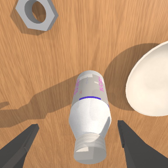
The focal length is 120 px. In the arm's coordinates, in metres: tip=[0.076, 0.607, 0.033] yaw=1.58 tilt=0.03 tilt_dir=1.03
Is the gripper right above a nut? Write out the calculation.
Nut: at (30, 19)
Spot straight below the gripper: (80, 107)
Offset right in the image ≈ -0.056 m
Offset up in the image ≈ 0.095 m
Image right, in the arm's axes = (cos(yaw), sin(yaw)) = (cos(1.58), sin(1.58)) = (-0.009, 1.000)
Image up, in the arm's axes = (-sin(yaw), cos(yaw)) = (-1.000, -0.009)
Move = offset right × image right + offset up × image up = -0.056 × (-0.009, 1.000) + 0.095 × (-1.000, -0.009) = (-0.094, -0.057) m
Goal = tip + move = (0.076, 0.607) + (-0.094, -0.057) = (-0.018, 0.550) m
Distance to move = √((-0.094)² + (-0.057)²) = 0.110 m
Lined up (within 0.02 m)? 0.110 ≥ 0.02, so no
